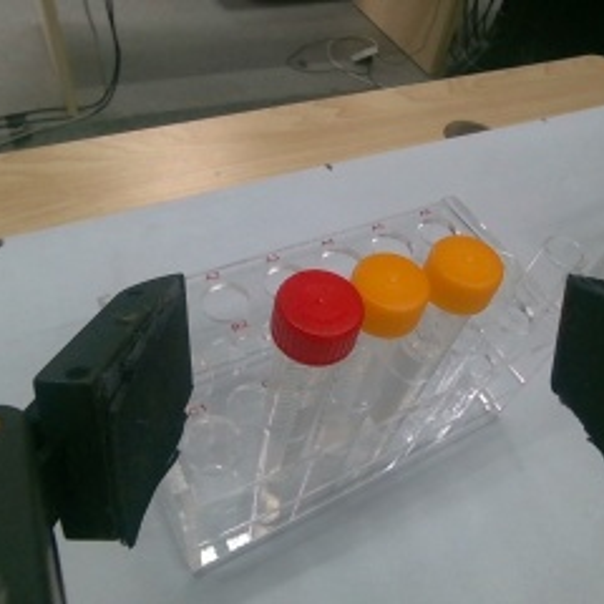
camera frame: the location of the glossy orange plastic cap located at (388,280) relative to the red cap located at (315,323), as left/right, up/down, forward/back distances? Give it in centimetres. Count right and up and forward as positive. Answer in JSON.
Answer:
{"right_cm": 1.8, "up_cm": 1.0, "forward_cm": 1.8}
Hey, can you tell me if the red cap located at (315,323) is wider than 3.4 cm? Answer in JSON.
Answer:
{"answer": false}
